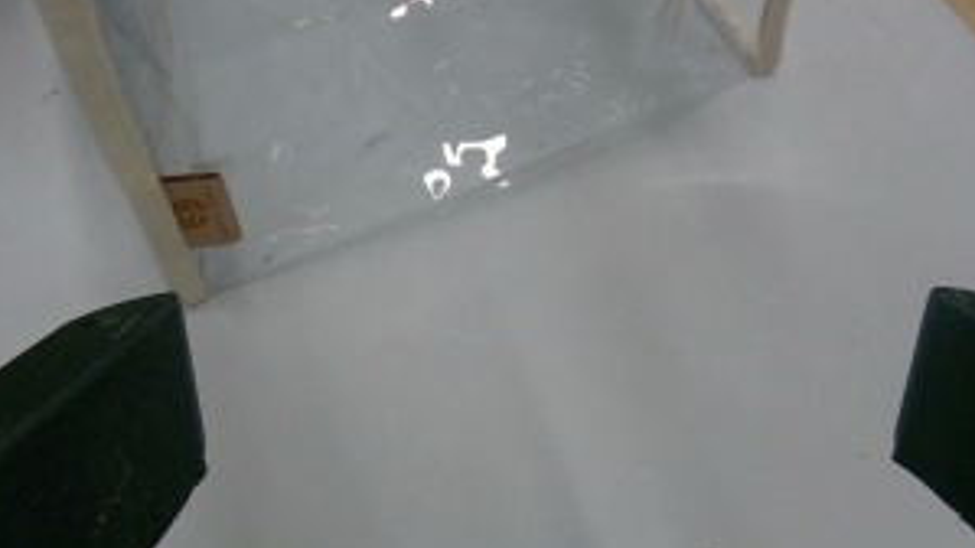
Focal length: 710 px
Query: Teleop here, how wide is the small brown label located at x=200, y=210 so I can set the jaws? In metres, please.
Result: 0.018 metres
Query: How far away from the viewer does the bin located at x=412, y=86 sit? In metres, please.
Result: 0.290 metres
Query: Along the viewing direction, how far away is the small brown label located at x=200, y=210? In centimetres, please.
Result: 21.8 centimetres
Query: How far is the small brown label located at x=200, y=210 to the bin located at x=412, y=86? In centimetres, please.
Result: 11.1 centimetres
